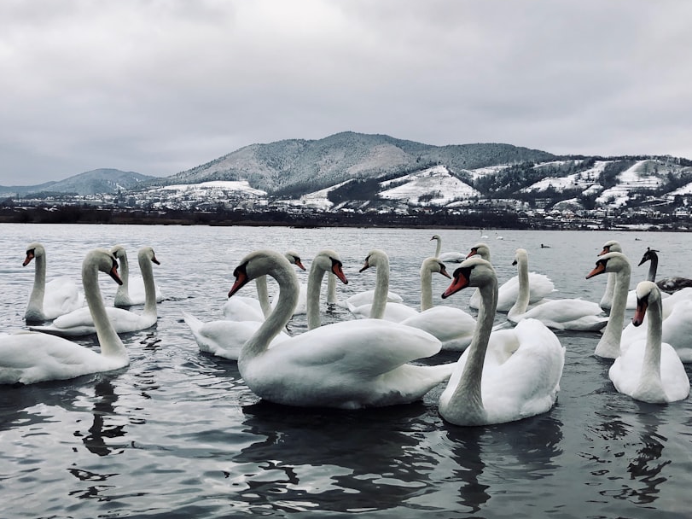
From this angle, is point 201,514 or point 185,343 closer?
point 201,514

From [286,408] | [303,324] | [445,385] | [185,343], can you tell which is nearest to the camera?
[286,408]

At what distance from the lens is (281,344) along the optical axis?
268 inches

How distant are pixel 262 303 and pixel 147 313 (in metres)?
2.30

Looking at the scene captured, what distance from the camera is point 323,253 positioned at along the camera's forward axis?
950 centimetres

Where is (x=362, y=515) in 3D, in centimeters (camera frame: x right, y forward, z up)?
(12, 450, -189)

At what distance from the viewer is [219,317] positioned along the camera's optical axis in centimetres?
1393

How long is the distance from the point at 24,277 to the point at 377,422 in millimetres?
18556

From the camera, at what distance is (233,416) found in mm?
6721

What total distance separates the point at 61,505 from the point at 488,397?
4.14 metres

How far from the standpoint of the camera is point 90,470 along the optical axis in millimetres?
5227

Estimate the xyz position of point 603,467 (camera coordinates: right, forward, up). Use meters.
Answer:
(2.30, 5.49, -1.86)

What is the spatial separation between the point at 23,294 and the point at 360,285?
10.4 metres

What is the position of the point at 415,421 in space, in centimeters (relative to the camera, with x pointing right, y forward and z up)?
(75, 667, -176)

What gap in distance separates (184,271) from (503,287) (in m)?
15.2

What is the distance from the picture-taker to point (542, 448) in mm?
5880

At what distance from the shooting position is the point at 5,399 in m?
7.13

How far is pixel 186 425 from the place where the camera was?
6.39m

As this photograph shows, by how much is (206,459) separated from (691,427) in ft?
16.6

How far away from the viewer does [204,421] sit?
21.5 feet

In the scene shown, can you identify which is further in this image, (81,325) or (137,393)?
(81,325)

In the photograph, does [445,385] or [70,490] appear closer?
[70,490]

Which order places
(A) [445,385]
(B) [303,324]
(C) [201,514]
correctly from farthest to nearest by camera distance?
(B) [303,324], (A) [445,385], (C) [201,514]
